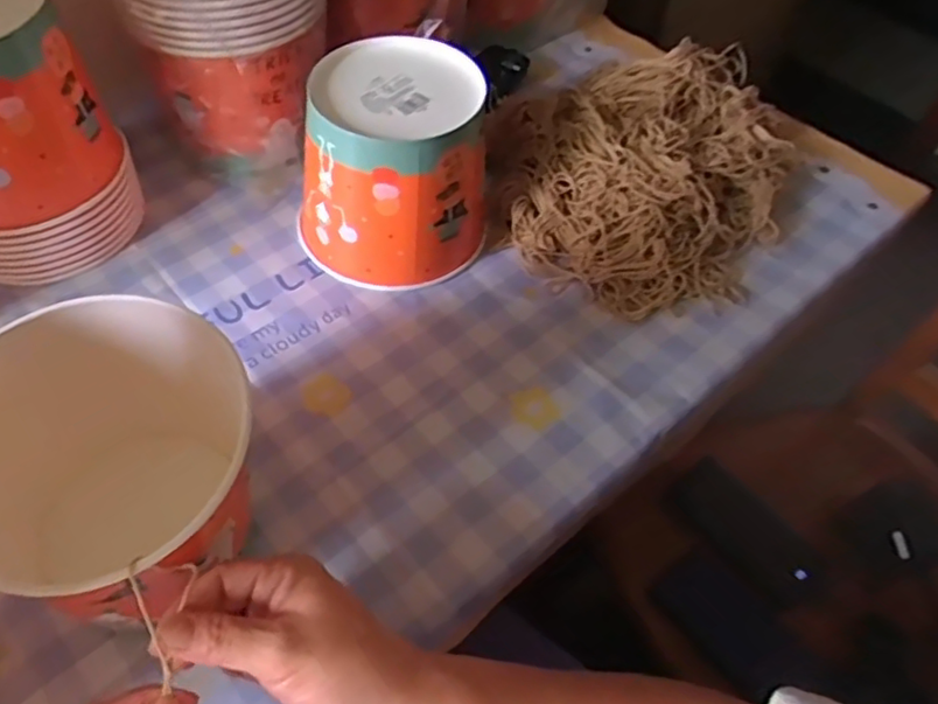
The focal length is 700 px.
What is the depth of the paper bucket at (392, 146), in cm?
56.1
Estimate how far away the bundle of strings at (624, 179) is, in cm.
61.7
